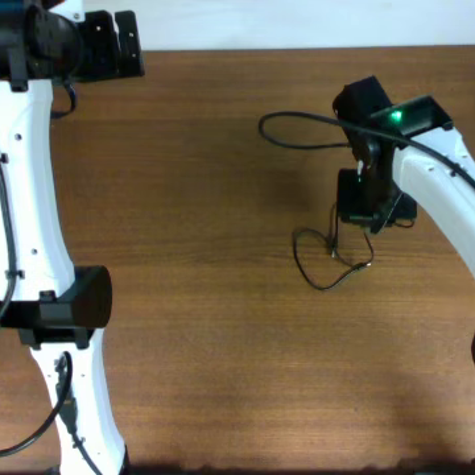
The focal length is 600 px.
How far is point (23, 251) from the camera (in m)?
0.49
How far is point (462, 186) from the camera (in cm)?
54.0
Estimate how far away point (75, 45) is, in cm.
57.3
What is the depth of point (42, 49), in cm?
46.8
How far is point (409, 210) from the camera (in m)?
0.77
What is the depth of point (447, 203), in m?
0.54
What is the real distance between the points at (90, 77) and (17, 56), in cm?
18.0
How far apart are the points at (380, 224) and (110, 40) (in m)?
0.40
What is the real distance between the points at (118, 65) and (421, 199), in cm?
33.7
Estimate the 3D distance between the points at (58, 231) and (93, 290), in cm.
6.7
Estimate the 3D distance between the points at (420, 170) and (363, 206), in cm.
19.9
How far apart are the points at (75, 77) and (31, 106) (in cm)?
16.8
